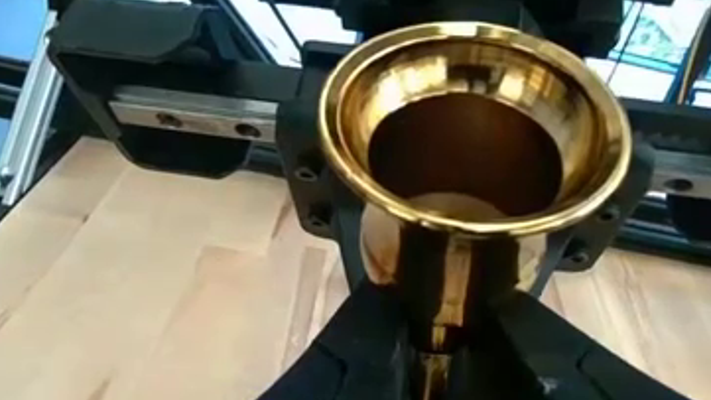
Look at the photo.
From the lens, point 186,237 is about 48 cm away.
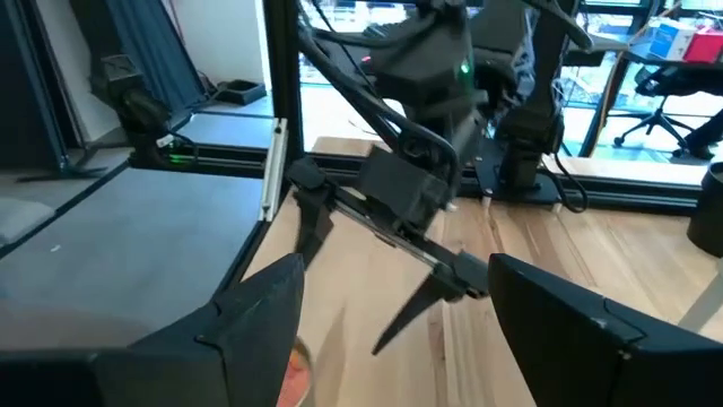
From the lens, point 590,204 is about 57 cm away.
